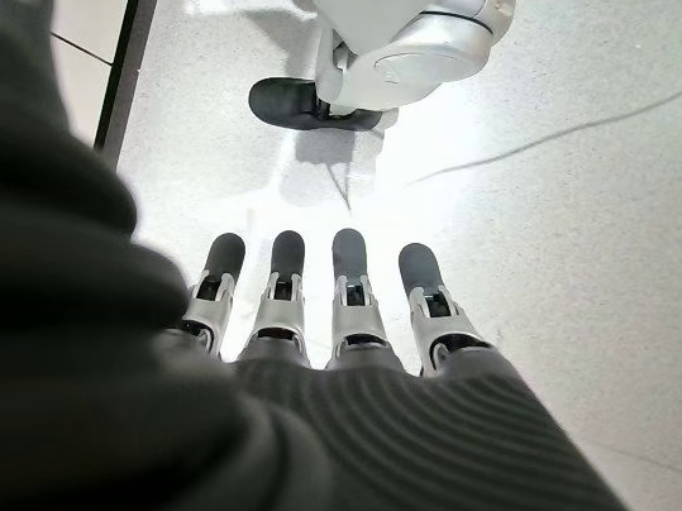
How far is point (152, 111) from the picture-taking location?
489mm

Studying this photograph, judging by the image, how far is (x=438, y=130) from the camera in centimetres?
50.7

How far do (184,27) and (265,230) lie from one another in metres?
0.294

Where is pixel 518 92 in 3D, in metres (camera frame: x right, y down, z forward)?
(0.218, -0.203, 0.502)

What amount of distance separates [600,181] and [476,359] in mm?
529

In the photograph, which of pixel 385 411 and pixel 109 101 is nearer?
pixel 385 411

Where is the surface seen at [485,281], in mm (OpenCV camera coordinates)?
(189, 34, 531)

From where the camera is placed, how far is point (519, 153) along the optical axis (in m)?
0.511

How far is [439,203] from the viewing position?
0.519 m

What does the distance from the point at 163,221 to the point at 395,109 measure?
0.352 metres

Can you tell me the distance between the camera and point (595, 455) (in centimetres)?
56.2

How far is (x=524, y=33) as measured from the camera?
19.45 inches

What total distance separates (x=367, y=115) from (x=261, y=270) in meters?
0.249

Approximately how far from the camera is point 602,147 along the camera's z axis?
0.510 metres

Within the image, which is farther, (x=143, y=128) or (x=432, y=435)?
(x=143, y=128)

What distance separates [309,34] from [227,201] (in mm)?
245

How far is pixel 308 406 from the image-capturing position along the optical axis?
0.064m

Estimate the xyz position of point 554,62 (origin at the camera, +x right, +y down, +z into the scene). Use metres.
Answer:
(0.260, -0.237, 0.498)

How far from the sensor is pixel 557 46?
1.628 ft

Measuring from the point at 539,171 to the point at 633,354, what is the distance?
27.1 cm
